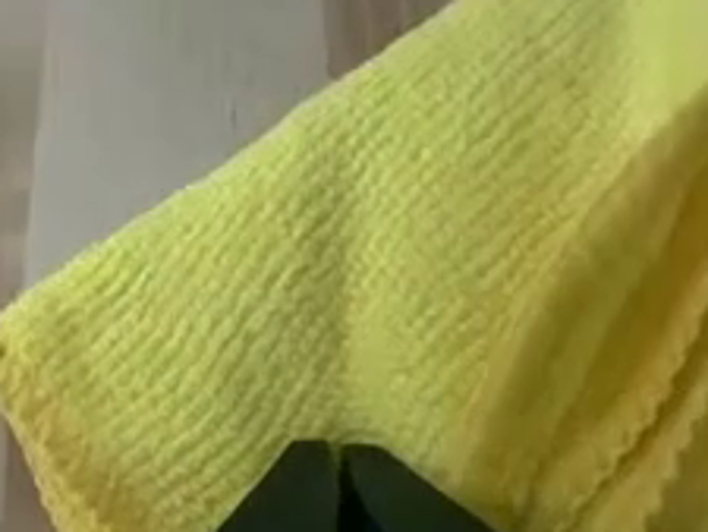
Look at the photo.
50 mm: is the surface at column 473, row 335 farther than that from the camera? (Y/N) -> Y.
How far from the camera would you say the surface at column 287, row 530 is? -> ~8.2 cm.
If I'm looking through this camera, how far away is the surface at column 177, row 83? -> ~14.3 cm.
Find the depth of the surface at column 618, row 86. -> ~11.0 cm.
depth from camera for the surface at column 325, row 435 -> ~10.3 cm.
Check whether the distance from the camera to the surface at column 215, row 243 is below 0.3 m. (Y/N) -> Y.
